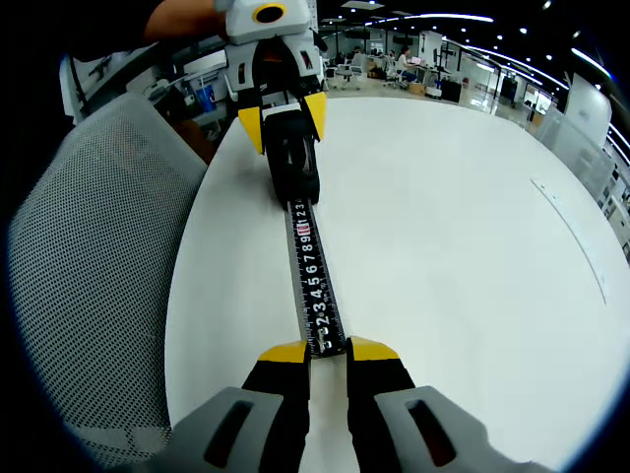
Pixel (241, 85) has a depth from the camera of 14.9 cm.
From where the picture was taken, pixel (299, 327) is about 13.6 cm away.
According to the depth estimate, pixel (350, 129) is 33.2 cm from the camera.
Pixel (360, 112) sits 39.8 cm from the camera.
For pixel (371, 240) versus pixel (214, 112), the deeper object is pixel (214, 112).
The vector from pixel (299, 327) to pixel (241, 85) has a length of 22.2 cm.
